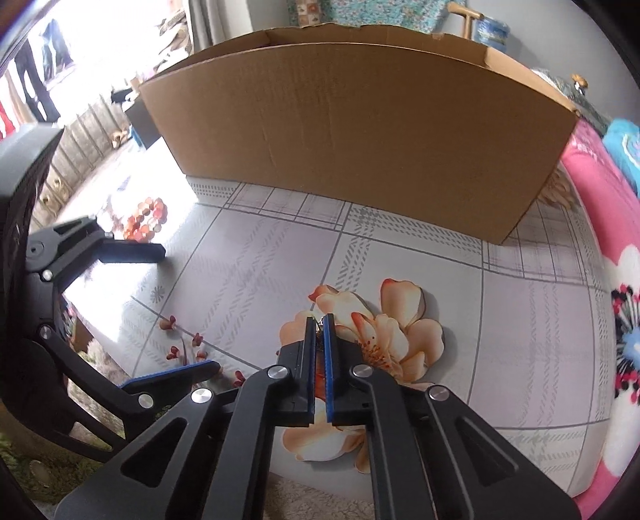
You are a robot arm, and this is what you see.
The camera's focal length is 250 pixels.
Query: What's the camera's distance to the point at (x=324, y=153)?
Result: 14.2 cm
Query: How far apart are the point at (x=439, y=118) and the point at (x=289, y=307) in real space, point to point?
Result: 12.9 cm
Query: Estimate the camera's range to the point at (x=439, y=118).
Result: 9.1 cm
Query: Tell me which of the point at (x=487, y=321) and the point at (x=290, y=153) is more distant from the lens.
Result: the point at (x=290, y=153)
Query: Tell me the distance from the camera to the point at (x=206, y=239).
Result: 17.3 cm
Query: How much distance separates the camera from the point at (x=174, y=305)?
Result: 14.7 cm
